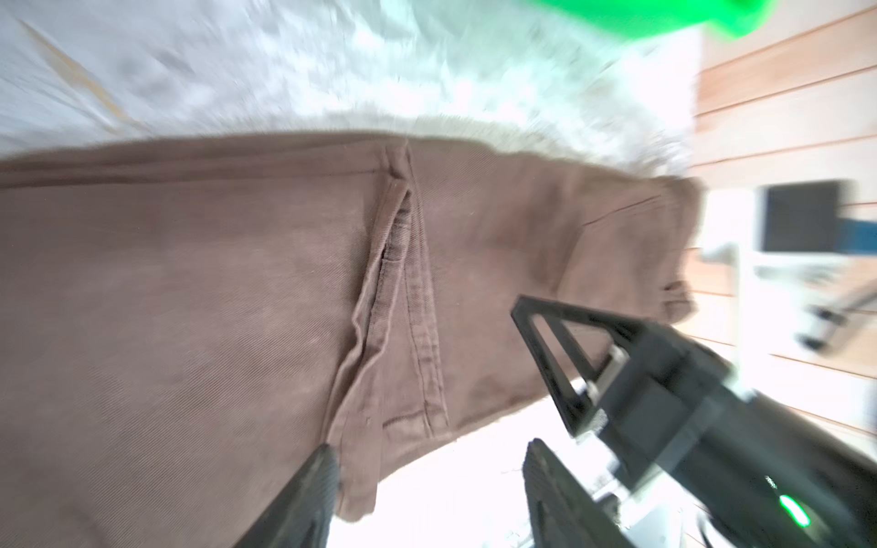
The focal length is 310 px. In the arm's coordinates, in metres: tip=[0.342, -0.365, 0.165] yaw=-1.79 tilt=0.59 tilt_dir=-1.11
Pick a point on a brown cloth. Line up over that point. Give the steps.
Brown cloth: pixel (257, 295)
Where the gripper would land: (334, 342)
Error right in the picture ~ -0.045 m
Error up in the picture ~ 0.034 m
Picture right, in the arm's axes = (cos(yaw), sin(yaw)) = (cos(-1.79), sin(-1.79)) = (-0.217, -0.976)
Picture up, in the arm's axes = (-sin(yaw), cos(yaw)) = (0.976, -0.217)
Move = error right * picture right + error up * picture up = -0.045 * (-0.217, -0.976) + 0.034 * (0.976, -0.217) = (0.043, 0.037) m
New position = tip + move = (0.342, -0.365) + (0.043, 0.037) = (0.385, -0.328) m
Length of the move = sqrt(0.043**2 + 0.037**2) = 0.057 m
Already lined up (within 0.02 m)? 0.057 >= 0.02, so no
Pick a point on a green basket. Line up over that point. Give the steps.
Green basket: pixel (628, 18)
Where the gripper would land: (334, 342)
Error right in the picture ~ 0.255 m
Error up in the picture ~ 0.252 m
Picture right, in the arm's axes = (cos(yaw), sin(yaw)) = (cos(-1.79), sin(-1.79)) = (-0.217, -0.976)
Picture up, in the arm's axes = (-sin(yaw), cos(yaw)) = (0.976, -0.217)
Move = error right * picture right + error up * picture up = 0.255 * (-0.217, -0.976) + 0.252 * (0.976, -0.217) = (0.191, -0.304) m
New position = tip + move = (0.342, -0.365) + (0.191, -0.304) = (0.533, -0.669) m
Length of the move = sqrt(0.191**2 + (-0.304)**2) = 0.359 m
Already lined up (within 0.02 m)? 0.359 >= 0.02, so no
